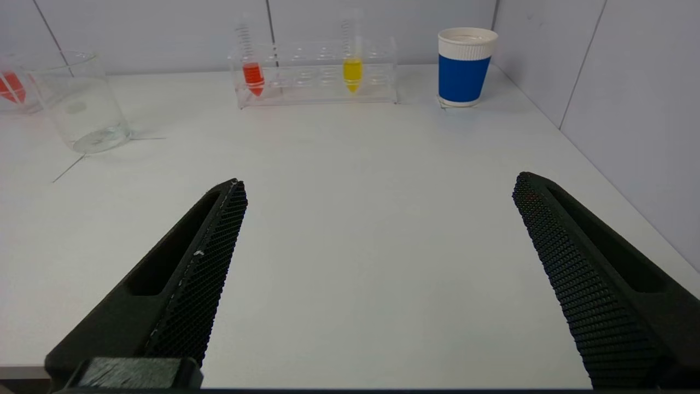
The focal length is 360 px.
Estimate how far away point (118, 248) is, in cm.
30.5
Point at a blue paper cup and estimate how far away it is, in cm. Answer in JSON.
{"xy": [465, 42], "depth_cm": 44.3}
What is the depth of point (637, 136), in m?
0.317
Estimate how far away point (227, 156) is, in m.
0.422
